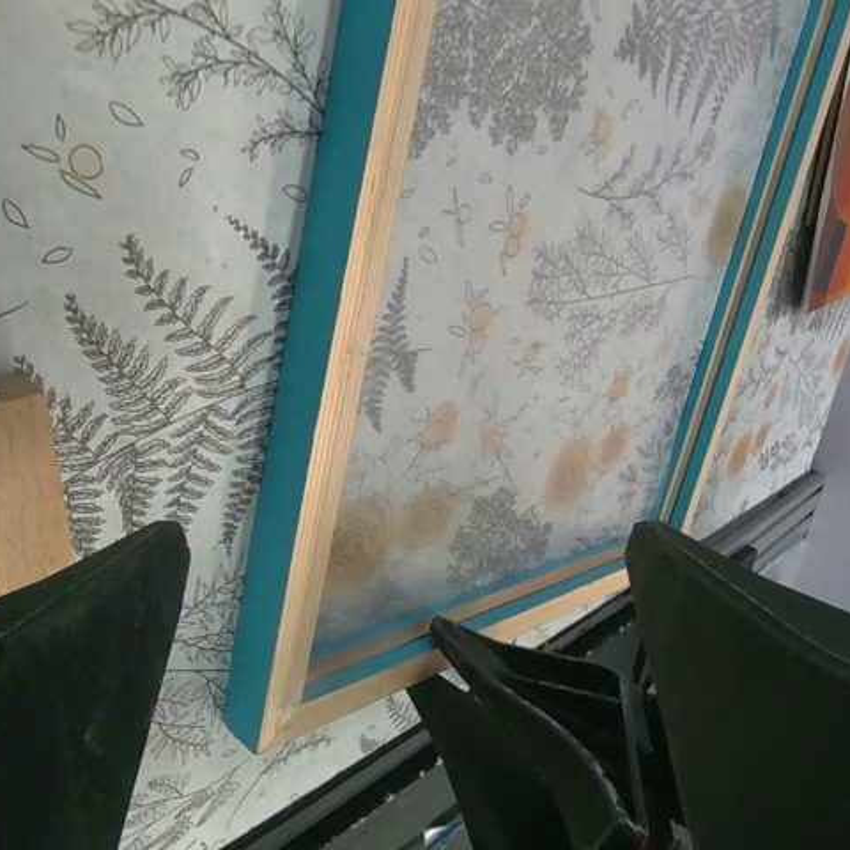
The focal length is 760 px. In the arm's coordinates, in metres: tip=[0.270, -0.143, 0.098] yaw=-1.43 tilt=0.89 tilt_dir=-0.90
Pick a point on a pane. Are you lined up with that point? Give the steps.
Pane: pixel (581, 169)
Where the gripper would land if it went straight down: (171, 400)
Error right in the picture: about 0.187 m
Error up in the picture: about 0.042 m
Picture right, in the arm's axes = (cos(yaw), sin(yaw)) = (cos(-1.43), sin(-1.43)) = (0.140, -0.990)
Picture up, in the arm's axes = (-sin(yaw), cos(yaw)) = (0.990, 0.140)
Move = error right * picture right + error up * picture up = 0.187 * (0.140, -0.990) + 0.042 * (0.990, 0.140) = (0.068, -0.179) m
New position = tip + move = (0.270, -0.143) + (0.068, -0.179) = (0.338, -0.322) m
Length of the move = sqrt(0.068^2 + (-0.179)^2) = 0.191 m
Lined up (within 0.02 m)? 0.191 >= 0.02, so no
